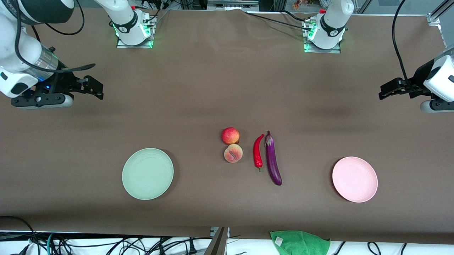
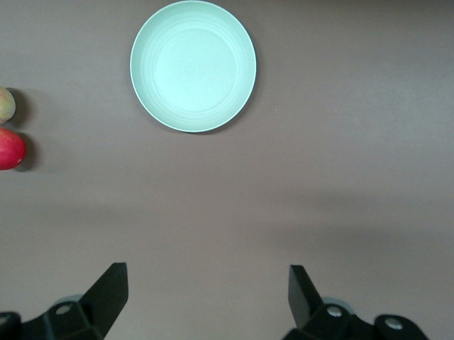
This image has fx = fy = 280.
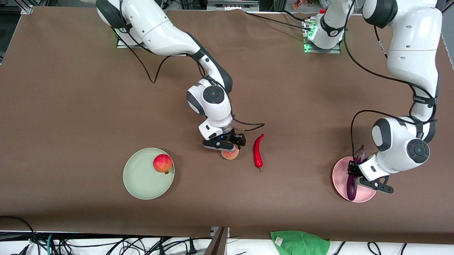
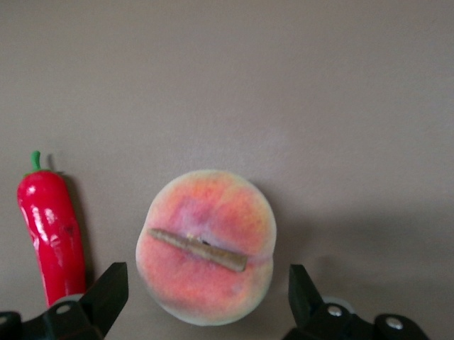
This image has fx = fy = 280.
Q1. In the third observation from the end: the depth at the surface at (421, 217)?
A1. Close to 0.536 meters.

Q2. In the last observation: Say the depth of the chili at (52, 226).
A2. The camera is 0.188 meters from the chili at (52, 226).

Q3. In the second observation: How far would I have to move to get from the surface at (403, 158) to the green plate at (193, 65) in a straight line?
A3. Around 0.435 meters.

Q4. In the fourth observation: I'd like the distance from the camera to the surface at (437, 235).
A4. Its depth is about 0.165 meters.

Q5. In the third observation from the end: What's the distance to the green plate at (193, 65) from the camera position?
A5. Looks like 0.508 meters.

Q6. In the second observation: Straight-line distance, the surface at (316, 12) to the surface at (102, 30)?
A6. That's roughly 0.393 meters.

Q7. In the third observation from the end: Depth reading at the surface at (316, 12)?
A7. 0.488 meters, roughly.

